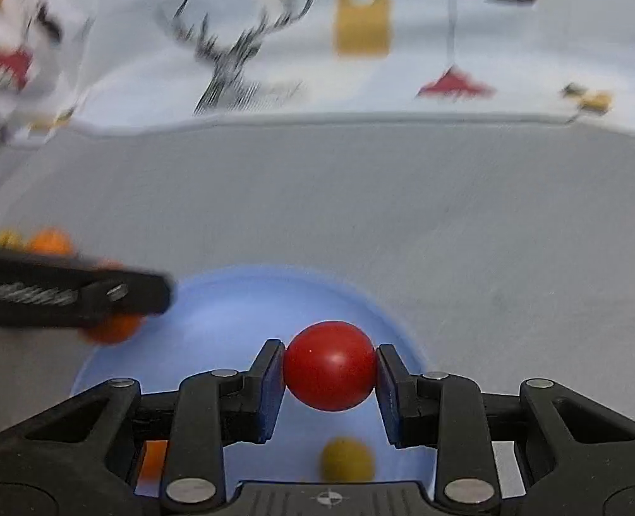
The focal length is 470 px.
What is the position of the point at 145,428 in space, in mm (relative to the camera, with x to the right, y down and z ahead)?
(-34, 34, 86)

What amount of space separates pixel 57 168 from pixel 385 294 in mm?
352

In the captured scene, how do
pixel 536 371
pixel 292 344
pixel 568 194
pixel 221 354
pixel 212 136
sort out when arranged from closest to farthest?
pixel 292 344, pixel 536 371, pixel 221 354, pixel 568 194, pixel 212 136

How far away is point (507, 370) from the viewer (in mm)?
246

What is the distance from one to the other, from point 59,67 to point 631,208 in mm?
673

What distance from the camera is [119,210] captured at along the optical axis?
0.378m

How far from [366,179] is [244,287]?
14.5 centimetres

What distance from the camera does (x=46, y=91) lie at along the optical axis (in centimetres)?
52.0

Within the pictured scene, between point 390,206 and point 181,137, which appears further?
point 181,137

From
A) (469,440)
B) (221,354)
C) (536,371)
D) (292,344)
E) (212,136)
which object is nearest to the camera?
(469,440)

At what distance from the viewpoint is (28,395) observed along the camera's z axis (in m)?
0.258

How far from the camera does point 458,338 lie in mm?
265

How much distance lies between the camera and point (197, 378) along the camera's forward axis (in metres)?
0.097

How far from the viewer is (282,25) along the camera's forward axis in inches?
19.47

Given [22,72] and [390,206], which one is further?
[22,72]

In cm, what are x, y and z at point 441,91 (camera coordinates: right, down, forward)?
(12.6, -17.0, 45.2)

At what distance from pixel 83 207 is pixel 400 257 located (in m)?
0.277

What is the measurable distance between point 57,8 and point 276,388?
604 mm

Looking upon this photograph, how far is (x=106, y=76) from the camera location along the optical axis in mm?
547

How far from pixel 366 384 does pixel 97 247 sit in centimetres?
29.4

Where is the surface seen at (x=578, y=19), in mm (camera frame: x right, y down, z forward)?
(295, -269, 426)

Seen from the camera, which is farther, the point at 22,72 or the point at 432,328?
the point at 22,72

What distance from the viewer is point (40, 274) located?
0.112 metres
